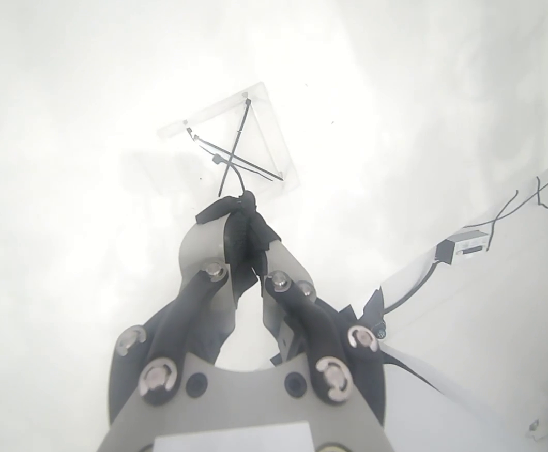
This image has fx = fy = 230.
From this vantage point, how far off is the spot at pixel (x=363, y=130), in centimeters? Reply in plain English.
The distance between the lens and the spot at pixel (x=363, y=130) is 26.6 cm.

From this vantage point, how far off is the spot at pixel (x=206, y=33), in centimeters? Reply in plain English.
The distance between the lens and the spot at pixel (x=206, y=33) is 18.8 cm.

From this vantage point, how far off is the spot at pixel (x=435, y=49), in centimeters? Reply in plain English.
The distance between the lens and the spot at pixel (x=435, y=49) is 26.8 cm.

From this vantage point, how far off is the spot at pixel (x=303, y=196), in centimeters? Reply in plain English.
The distance between the lens and the spot at pixel (x=303, y=196) is 26.2 cm.

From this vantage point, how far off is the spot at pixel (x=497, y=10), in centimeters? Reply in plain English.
The distance between the lens and the spot at pixel (x=497, y=10) is 27.9 cm.

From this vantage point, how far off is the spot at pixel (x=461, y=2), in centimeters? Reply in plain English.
The distance between the lens and the spot at pixel (x=461, y=2) is 26.2 cm.

